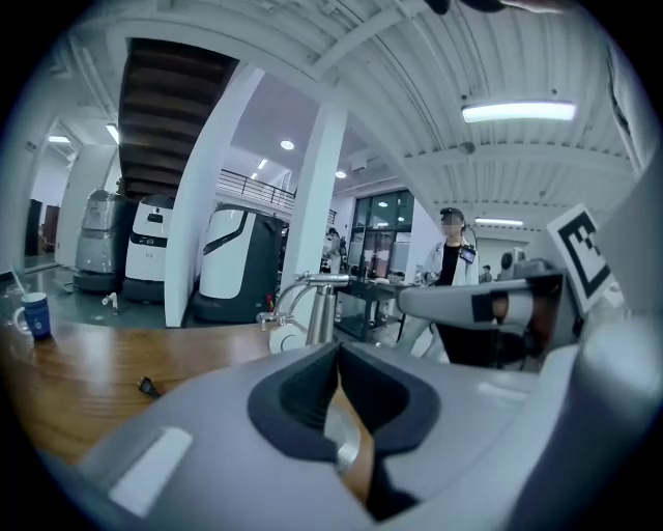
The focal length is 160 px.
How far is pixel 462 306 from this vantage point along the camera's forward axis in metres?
0.09

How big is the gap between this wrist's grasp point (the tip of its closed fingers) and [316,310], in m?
0.04

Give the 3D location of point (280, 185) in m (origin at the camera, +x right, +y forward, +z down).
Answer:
(-2.313, 5.931, -3.384)

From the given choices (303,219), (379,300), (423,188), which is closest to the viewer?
(303,219)

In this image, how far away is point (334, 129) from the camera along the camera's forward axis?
1.08 m

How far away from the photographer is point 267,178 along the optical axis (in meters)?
5.88

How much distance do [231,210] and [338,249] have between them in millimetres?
2390

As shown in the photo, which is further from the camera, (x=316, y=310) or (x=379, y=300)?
(x=379, y=300)

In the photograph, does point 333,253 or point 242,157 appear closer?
point 333,253

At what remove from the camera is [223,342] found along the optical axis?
334 millimetres

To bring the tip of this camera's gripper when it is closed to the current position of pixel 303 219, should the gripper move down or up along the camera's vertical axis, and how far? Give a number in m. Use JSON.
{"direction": "up", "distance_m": 0.379}

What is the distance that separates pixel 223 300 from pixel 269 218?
790 mm

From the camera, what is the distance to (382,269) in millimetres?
6092

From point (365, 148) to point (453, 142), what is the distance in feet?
11.05

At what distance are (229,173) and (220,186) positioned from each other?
25.31 inches

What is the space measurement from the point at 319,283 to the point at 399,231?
20.665 ft

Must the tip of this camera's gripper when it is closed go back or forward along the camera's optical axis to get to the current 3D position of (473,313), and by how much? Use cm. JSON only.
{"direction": "back", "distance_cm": 3.1}

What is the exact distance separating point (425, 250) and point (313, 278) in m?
5.65

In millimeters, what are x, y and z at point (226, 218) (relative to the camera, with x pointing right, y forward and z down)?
(-866, 1067, -377)

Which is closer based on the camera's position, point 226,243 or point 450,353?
point 450,353

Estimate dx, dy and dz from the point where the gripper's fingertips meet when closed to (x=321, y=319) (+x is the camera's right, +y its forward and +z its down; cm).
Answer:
(-2.1, 3.4, -0.2)

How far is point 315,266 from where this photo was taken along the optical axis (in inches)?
45.12

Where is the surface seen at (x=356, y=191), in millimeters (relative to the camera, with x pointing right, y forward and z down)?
(931, 6380, -3236)

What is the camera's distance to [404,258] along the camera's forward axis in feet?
18.44

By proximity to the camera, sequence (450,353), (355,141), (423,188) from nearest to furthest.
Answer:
(450,353), (423,188), (355,141)

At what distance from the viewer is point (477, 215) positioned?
2.69m

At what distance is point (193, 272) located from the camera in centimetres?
135.6
